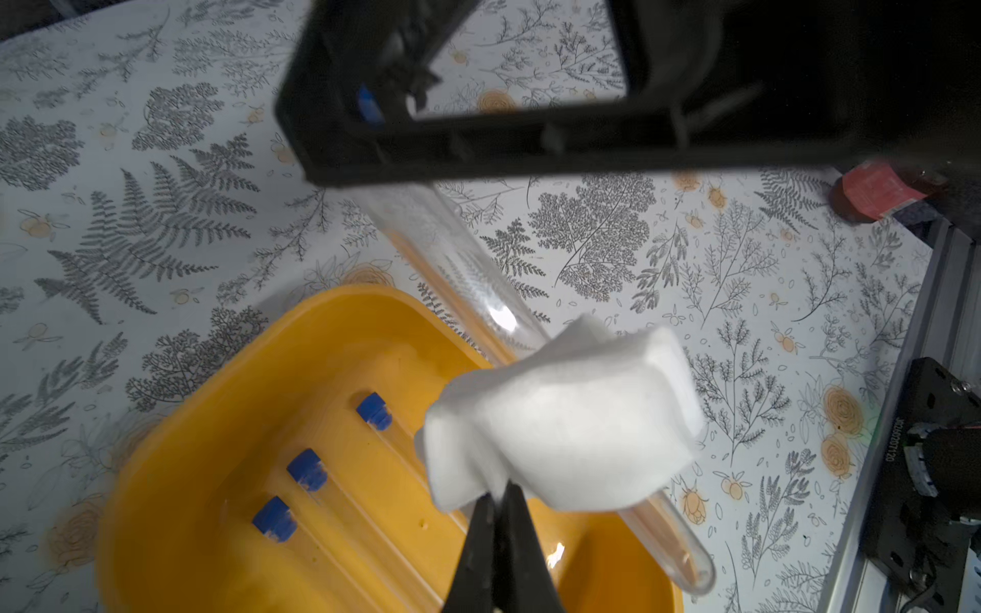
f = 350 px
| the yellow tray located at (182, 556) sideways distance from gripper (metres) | 0.143 left |
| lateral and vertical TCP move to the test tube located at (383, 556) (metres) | 0.064 left / 0.123 down |
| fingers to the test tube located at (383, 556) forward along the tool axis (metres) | 0.053 |
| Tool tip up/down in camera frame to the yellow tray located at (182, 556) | down |
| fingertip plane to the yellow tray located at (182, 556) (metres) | 0.029 |
